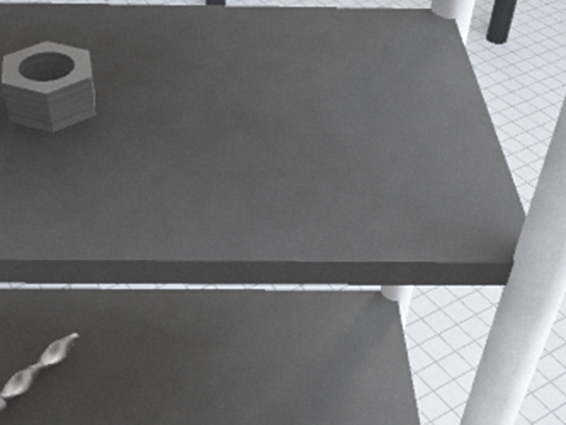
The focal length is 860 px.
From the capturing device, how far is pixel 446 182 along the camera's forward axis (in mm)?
310

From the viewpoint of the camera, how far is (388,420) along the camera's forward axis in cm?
45.3

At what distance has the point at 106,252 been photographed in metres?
0.275

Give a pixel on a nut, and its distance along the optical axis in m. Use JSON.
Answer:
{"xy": [48, 97], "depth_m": 0.313}

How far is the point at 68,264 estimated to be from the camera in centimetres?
27.3
